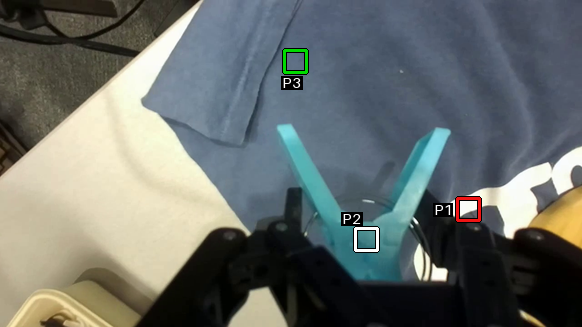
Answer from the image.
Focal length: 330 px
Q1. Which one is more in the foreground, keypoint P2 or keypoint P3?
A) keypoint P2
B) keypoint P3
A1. A

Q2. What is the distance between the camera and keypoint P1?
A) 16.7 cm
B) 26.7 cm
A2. B

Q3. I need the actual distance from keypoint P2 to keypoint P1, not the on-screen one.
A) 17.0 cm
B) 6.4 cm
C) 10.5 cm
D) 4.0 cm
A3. A

